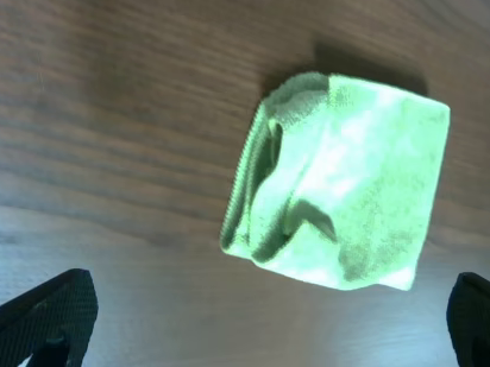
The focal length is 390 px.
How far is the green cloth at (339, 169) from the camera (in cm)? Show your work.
Real size ≈ 12.8 cm
Opposite edges: (311, 281), (362, 79)
Size in pixels = √((362 − 311)² + (281 − 79)²) = 208 px
Depth = focal length × real size / size in pixels = 390 × 12.8 / 208 = 24.0 cm
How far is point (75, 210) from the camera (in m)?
0.205
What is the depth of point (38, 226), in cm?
19.8
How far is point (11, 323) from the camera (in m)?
0.066
